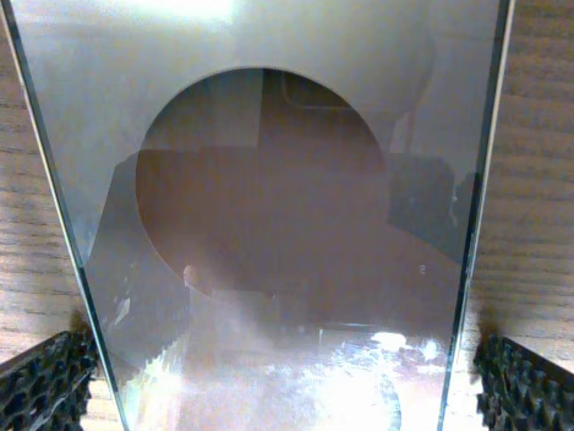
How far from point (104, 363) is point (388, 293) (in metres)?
0.068

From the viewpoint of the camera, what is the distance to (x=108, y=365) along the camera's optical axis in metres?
0.095

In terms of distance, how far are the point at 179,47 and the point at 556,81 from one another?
67mm

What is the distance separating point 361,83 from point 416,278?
0.042 meters

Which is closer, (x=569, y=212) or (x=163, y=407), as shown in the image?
(x=569, y=212)

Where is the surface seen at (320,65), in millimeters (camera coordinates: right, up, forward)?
(6, 26, 68)

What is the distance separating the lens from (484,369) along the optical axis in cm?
9.3

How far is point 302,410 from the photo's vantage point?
0.099m

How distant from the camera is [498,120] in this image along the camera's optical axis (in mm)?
73

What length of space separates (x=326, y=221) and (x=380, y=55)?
32mm

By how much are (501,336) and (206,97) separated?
82 millimetres

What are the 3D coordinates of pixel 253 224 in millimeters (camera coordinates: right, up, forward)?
(-7, -2, 80)

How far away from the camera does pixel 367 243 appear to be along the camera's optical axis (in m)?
0.081

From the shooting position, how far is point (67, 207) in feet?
0.264

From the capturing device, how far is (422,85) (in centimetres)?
6.9

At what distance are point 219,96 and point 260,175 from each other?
0.053ft

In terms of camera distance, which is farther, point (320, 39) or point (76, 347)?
point (76, 347)

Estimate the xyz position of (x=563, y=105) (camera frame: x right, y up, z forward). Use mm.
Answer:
(51, 20, 72)

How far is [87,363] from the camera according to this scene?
0.094 metres

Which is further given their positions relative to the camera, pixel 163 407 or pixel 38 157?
pixel 163 407

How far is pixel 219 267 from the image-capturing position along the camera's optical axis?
8.4cm
